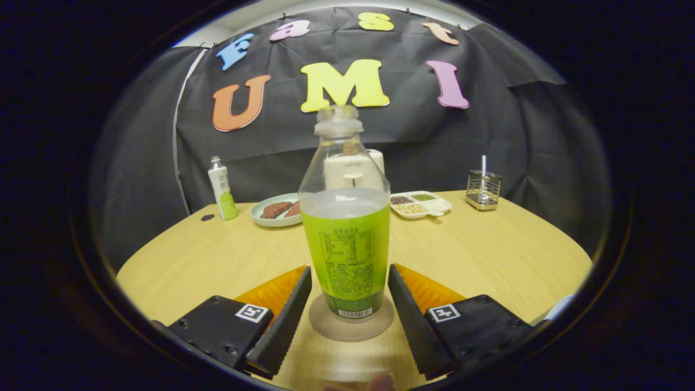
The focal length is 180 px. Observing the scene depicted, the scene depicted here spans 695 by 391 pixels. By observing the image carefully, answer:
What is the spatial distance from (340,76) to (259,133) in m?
0.398

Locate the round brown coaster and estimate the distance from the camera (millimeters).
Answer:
(352, 325), 122 millimeters

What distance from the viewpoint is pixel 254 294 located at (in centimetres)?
8.7

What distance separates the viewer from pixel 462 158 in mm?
589

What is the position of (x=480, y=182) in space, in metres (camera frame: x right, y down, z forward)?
(0.356, -0.052, 0.389)

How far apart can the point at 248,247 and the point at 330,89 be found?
62.7 centimetres

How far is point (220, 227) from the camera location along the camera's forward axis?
37.4 cm

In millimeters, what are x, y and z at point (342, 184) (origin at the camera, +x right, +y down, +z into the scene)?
(-5, -9, 97)

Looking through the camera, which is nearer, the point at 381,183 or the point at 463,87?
the point at 381,183

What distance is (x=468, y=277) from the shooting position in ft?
0.570

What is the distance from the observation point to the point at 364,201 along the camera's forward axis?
9.8cm

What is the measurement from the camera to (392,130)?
0.560 meters

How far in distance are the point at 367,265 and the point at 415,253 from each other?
0.180 metres

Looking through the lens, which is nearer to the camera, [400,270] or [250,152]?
[400,270]

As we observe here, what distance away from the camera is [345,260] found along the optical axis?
0.102 metres

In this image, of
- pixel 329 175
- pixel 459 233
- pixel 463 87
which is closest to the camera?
pixel 329 175

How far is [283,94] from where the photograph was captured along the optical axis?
1.692ft

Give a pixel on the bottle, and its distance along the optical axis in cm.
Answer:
[347, 217], 9.4 cm

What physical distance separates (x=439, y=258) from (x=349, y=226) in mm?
210
